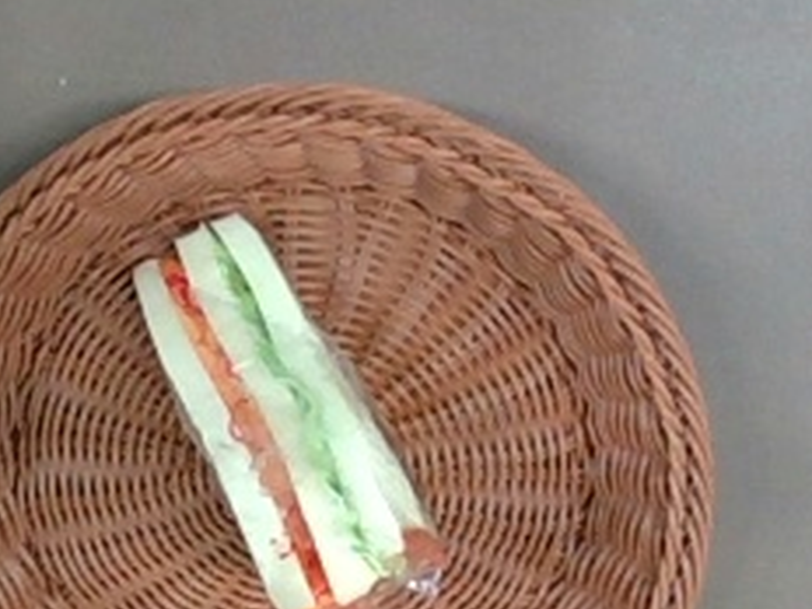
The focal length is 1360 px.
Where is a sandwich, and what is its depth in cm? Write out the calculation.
Pixel: (330, 512)
Edges: (210, 462), (357, 389)
Apparent span = √((357 - 210)² + (462 - 389)²) = 164 px
Real span ≈ 5.2 cm
Depth = focal length · real span / apparent span = 1360 · 5.2 / 164 = 43.1 cm
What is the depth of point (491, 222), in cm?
48.1
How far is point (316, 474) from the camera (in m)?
0.415
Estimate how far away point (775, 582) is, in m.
0.539
